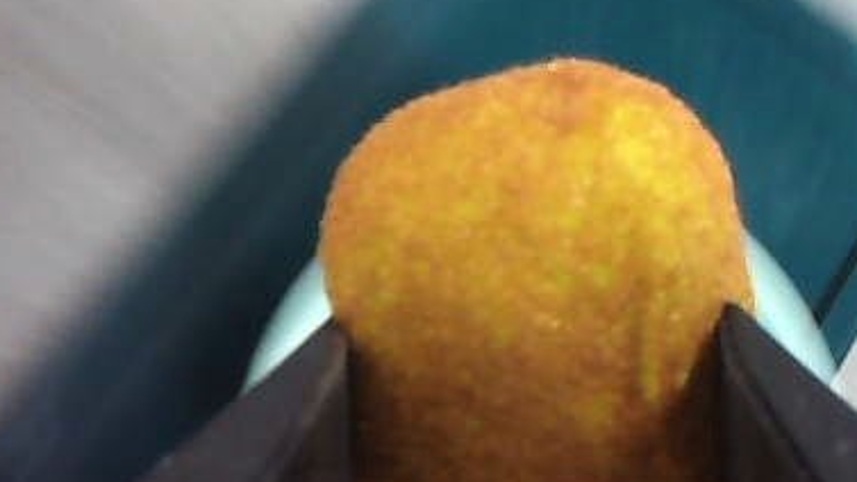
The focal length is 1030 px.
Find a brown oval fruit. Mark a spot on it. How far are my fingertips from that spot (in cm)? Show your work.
Where the fingertips would meet: pixel (545, 342), depth ≈ 12.3 cm
Brown oval fruit: pixel (533, 242), depth ≈ 10.6 cm
Forward = object depth − fingertip depth = 10.6 − 12.3 = -1.7 cm
Right of the fingertips ≈ -0.1 cm
Down from the fingertips ≈ -1.4 cm
Straight-line distance = √(forward² + right² + down²) = √((-1.7)² + (-0.1)² + (-1.4)²) = 2.2 cm
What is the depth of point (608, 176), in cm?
11.0
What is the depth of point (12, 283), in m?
0.259
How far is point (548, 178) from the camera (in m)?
0.110
